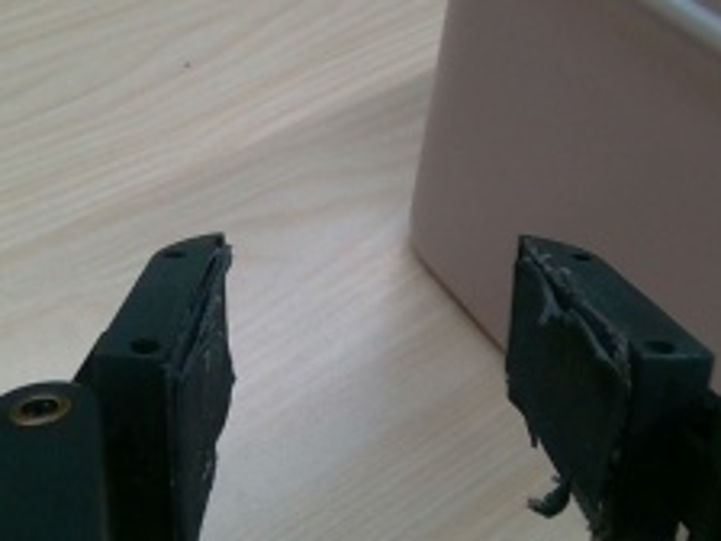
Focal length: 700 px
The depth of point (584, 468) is 8 cm.
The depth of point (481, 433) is 21 cm.
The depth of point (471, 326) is 23 cm.
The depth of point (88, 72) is 29 cm.
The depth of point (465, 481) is 20 cm.
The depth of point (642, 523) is 8 cm.
